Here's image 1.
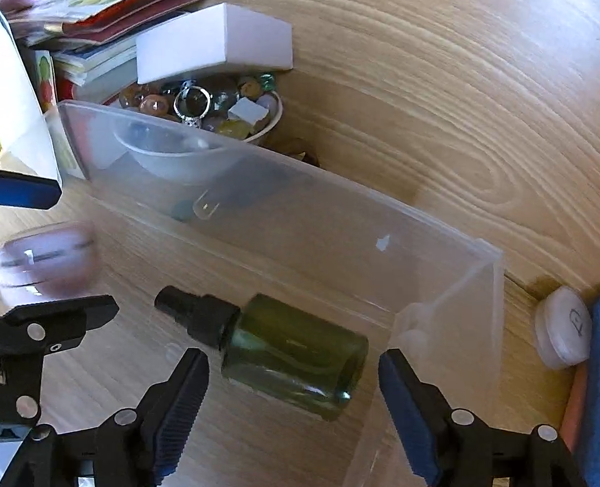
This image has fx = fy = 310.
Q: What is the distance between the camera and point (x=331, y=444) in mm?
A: 131 millimetres
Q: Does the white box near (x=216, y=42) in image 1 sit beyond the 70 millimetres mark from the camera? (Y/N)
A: Y
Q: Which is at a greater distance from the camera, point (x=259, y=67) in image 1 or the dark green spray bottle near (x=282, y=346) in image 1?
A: point (x=259, y=67) in image 1
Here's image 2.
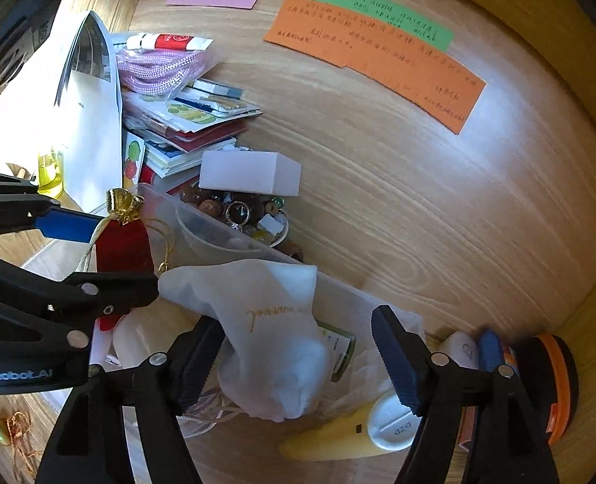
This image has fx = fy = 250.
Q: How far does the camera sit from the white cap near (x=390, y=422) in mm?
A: 72 millimetres
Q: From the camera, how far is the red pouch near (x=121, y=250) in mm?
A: 122 millimetres
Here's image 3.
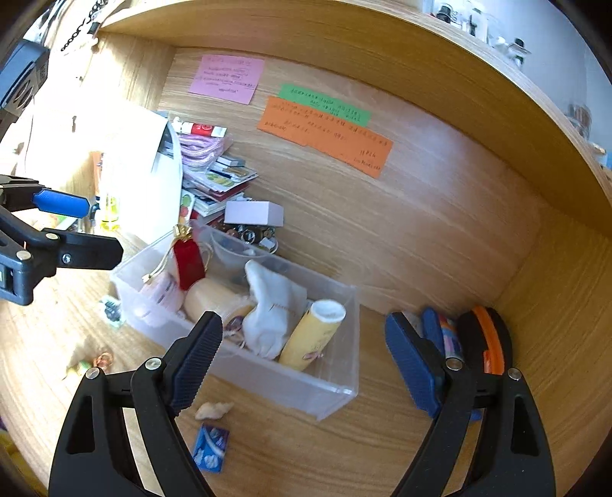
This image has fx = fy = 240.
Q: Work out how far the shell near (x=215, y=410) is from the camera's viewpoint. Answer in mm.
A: 177 millimetres
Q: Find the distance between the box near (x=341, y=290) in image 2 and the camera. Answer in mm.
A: 177 millimetres
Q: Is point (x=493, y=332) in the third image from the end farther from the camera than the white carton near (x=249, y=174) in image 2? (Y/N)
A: N
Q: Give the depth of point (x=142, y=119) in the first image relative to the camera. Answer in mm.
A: 135 millimetres
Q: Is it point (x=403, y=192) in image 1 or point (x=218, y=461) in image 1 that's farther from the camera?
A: point (x=403, y=192) in image 1
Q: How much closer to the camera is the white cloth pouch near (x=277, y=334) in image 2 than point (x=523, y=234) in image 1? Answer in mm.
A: 86 millimetres
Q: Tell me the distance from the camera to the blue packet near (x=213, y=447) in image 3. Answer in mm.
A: 144 millimetres
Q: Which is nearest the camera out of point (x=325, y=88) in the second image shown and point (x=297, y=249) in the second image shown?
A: point (x=325, y=88) in the second image shown
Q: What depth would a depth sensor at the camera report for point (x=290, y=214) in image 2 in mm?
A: 273 millimetres
